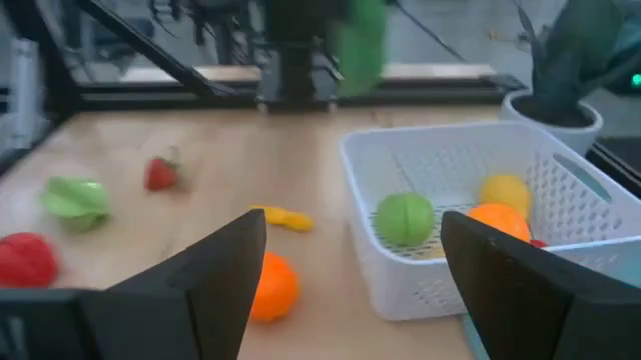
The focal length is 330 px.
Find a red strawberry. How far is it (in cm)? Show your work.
Pixel: (161, 176)
Opposite edges: (161, 158), (161, 189)
Apparent span = 189 - 158 = 31 px
Physical span ~ 3.4 cm
Distance = focal length * physical span / apparent span = 330 * 3.4 / 31 = 36.2 cm
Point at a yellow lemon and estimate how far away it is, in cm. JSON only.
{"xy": [504, 188], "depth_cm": 31.1}
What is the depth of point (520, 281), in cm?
7.2
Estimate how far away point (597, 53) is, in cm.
28.8
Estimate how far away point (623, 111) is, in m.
2.35
